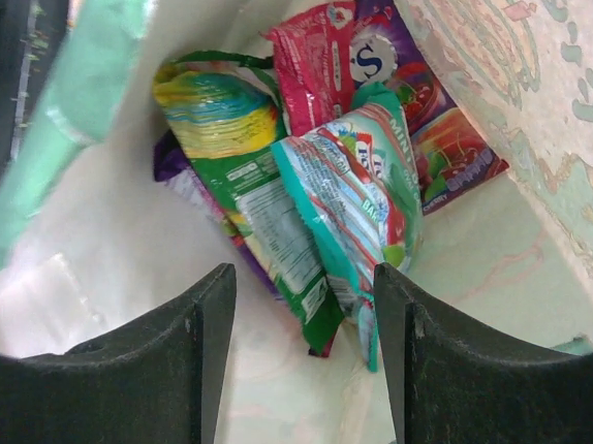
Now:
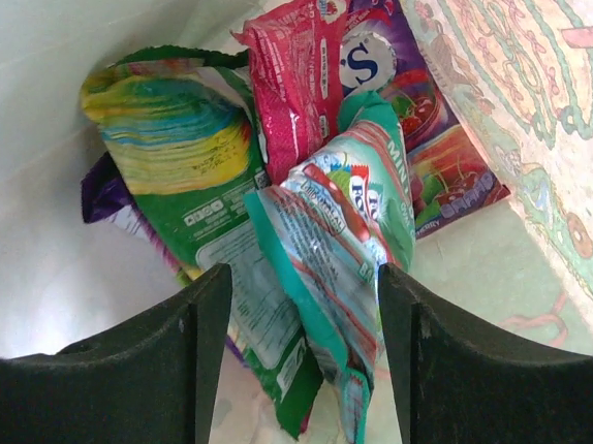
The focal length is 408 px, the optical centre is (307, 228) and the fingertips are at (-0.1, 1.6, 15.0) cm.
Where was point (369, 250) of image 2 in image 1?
[370, 191]
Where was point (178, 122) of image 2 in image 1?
[221, 105]
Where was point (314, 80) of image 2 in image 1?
[328, 74]
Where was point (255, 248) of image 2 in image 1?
[282, 201]
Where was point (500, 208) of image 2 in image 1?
[500, 179]
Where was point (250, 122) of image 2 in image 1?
[276, 106]
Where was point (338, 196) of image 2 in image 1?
[344, 149]
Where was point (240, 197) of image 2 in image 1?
[269, 160]
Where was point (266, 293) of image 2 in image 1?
[292, 239]
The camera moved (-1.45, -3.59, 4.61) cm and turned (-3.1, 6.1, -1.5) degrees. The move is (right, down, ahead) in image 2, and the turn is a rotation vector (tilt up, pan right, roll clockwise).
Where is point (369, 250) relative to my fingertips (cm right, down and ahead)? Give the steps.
Match in image 1: (370, 191)
Lens distortion: small
Without the rotation = (370, 191) rotated by (3.1, -6.1, 1.5) degrees = (328, 170)
Disparity in y = 170 - 250 = -80 px
Pixels from centre = 170 - 228 = -58 px
Depth = (focal length × move down - pixels from centre × move ahead) / disparity = (408 × (-3.59) - (-58) × 4.61) / (-80) = (-1464.72 - (-267.38)) / (-80) = -1197.34 / (-80) = 15.0 cm
Right of the camera = (x - centre x) × depth / focal length = (369 - 307) × 15.0 / 408 = 2.3 cm
Down from the camera = (y - centre y) × depth / focal length = (250 - 228) × 15.0 / 408 = 0.8 cm
Offset = (right, down, depth) - fingertips = (2.3, 0.8, 15.0) - (-0.1, 1.6, 15.0) = (2.4, -0.8, 0.0) cm
Between the fingers? maybe
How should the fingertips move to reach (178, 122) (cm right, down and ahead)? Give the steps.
Match in image 1: (221, 105)
Lens distortion: small
Without the rotation = (221, 105) rotated by (3.1, -6.1, 1.5) degrees = (176, 74)
Disparity in y = 74 - 122 = -48 px
Pixels from centre = 74 - 228 = -154 px
Depth = (focal length × move down - pixels from centre × move ahead) / disparity = (408 × (-3.59) - (-154) × 4.61) / (-48) = (-1464.72 - (-709.94)) / (-48) = -754.78 / (-48) = 15.7 cm
Right of the camera = (x - centre x) × depth / focal length = (178 - 307) × 15.7 / 408 = -5.0 cm
Down from the camera = (y - centre y) × depth / focal length = (122 - 228) × 15.7 / 408 = -4.1 cm
Offset = (right, down, depth) - fingertips = (-5.0, -4.1, 15.7) - (-0.1, 1.6, 15.0) = (-4.9, -5.7, 0.7) cm
Between the fingers? no
